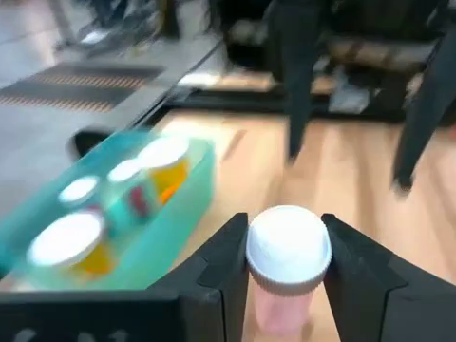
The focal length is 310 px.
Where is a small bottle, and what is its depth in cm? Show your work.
Pixel: (284, 286)
Edges: (252, 275), (329, 262)
Apparent span = sqrt((329 - 252)**2 + (275 - 262)**2) = 78 px
Real span ~ 2.2 cm
Distance = focal length * real span / apparent span = 310 * 2.2 / 78 = 8.7 cm
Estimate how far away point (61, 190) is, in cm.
28.3
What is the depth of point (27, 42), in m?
4.161
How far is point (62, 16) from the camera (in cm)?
387.3
